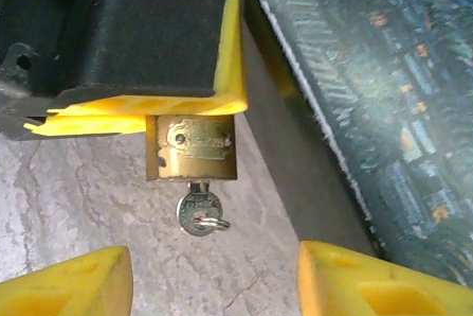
Q: If the robot shifts sideways to the camera's right, does it go toward or away from the starry-night painted box located at (399,33)?
A: toward
Q: Should the operator aim the camera further right or left to push the starry-night painted box located at (399,33) out of the frame sooner?
A: left
